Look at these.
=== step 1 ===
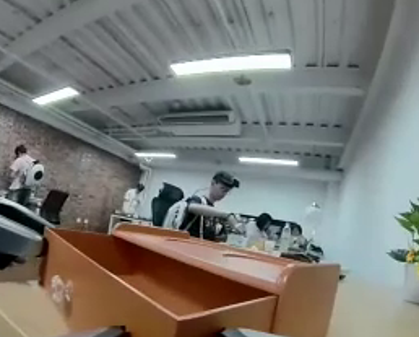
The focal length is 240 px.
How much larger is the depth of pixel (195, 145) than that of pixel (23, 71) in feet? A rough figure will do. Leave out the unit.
5
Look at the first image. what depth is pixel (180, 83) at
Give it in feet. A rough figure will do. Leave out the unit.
12
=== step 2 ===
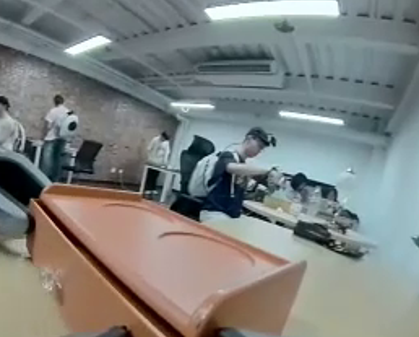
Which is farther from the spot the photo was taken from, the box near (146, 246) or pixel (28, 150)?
pixel (28, 150)
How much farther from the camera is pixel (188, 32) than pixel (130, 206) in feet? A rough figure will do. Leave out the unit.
11
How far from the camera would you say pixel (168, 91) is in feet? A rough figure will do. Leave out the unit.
18
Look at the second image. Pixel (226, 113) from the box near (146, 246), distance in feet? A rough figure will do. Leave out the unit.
18
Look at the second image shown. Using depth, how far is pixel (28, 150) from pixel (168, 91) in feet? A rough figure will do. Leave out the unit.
10
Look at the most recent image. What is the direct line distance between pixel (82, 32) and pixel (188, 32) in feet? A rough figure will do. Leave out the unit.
7
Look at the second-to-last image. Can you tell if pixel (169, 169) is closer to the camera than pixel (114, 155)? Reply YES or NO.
YES.
